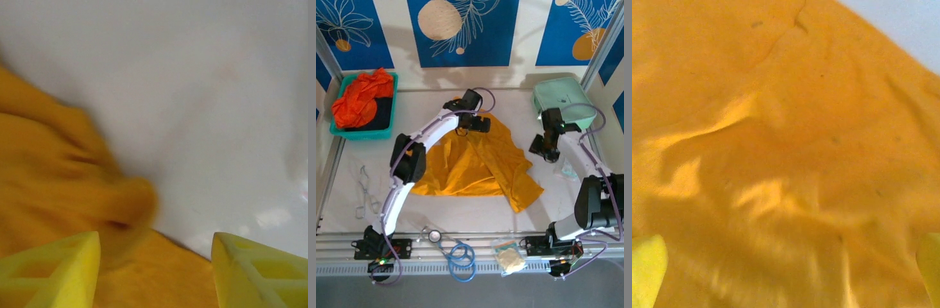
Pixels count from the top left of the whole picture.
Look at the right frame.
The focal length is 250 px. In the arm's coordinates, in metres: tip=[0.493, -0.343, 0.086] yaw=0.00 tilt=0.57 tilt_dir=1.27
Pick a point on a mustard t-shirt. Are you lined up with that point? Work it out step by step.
Mustard t-shirt: pixel (786, 128)
Spot straight below the gripper: (774, 223)
Gap right in the picture ≈ 0.007 m
Gap up in the picture ≈ 0.053 m
Picture right, in the arm's axes = (cos(yaw), sin(yaw)) = (cos(0.00), sin(0.00)) = (1.000, 0.000)
Picture up, in the arm's axes = (-sin(yaw), cos(yaw)) = (0.000, 1.000)
Move = gap right · picture right + gap up · picture up = 0.007 · (1.000, 0.000) + 0.053 · (0.000, 1.000) = (0.007, 0.053) m
Goal = tip + move = (0.493, -0.343) + (0.007, 0.053) = (0.500, -0.290) m
Length of the move = √(0.007² + 0.053²) = 0.053 m
Lined up (within 0.02 m)? 0.053 ≥ 0.02, so no
